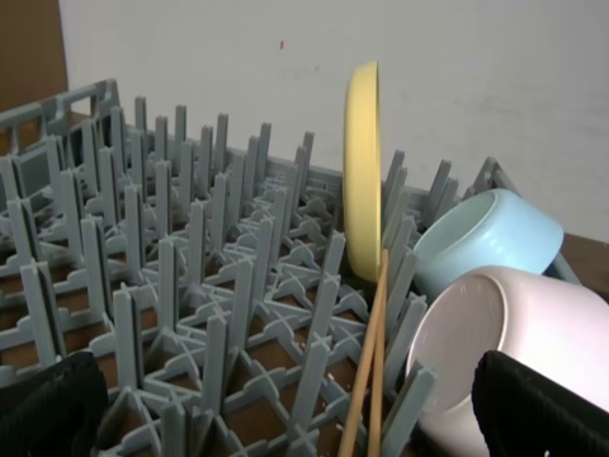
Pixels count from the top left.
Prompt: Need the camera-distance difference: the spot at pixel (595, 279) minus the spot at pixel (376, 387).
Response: ~9 inches

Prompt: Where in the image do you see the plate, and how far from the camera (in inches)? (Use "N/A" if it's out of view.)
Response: (363, 166), 11 inches

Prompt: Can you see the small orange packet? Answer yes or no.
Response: no

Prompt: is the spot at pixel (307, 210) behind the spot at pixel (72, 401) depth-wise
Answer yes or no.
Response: yes

